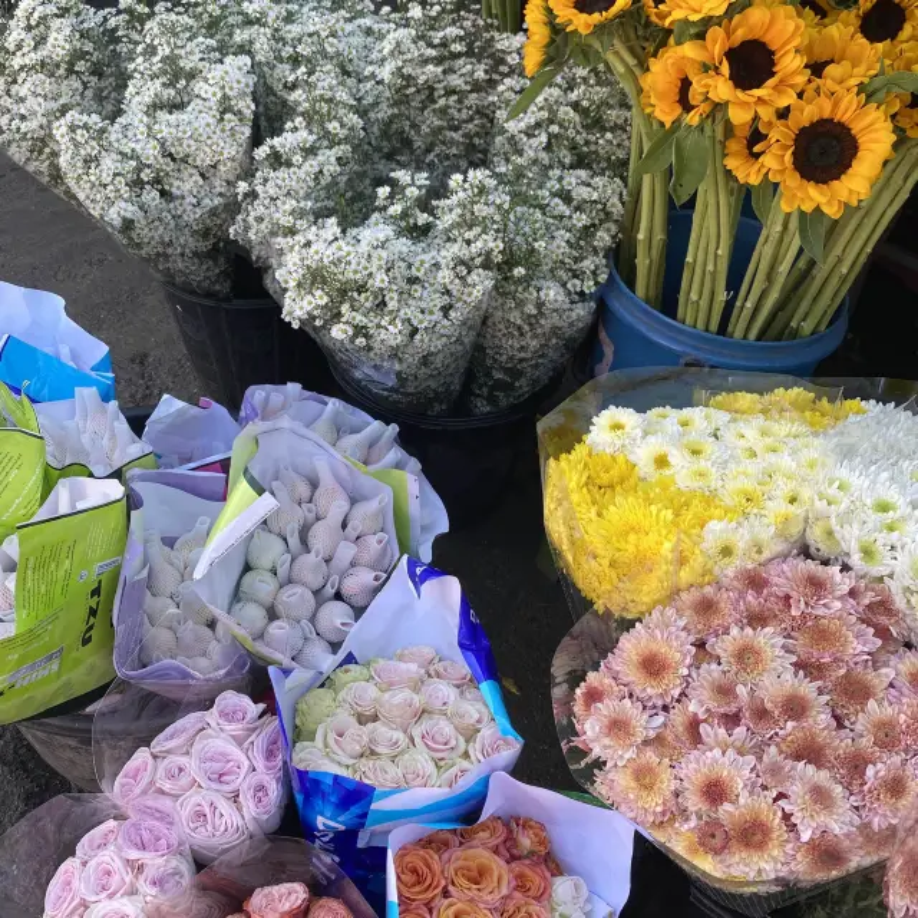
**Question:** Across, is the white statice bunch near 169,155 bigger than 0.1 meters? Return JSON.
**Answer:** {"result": true}

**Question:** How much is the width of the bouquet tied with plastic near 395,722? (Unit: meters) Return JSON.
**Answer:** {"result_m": 0.27}

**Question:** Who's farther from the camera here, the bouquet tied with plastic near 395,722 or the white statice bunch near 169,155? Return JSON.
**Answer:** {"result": "white statice bunch"}

